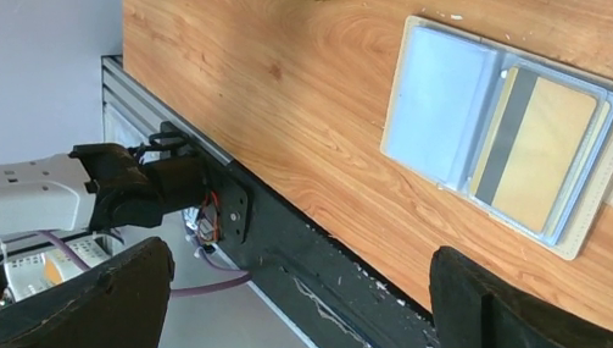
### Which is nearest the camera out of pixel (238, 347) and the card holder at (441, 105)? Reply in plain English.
Of pixel (238, 347) and the card holder at (441, 105), nearest the camera position is the card holder at (441, 105).

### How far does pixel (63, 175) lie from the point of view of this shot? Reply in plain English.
The range from the camera to pixel (63, 175) is 49.6 cm.

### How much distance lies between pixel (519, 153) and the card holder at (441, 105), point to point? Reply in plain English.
Straight-line distance, pixel (519, 153) to the card holder at (441, 105): 5.9 cm.

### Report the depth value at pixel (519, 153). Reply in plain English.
Pixel (519, 153) is at a depth of 30.5 cm.

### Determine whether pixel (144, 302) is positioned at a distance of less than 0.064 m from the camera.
no

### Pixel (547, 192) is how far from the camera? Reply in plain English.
From the viewpoint of this photo, pixel (547, 192) is 29.7 cm away.

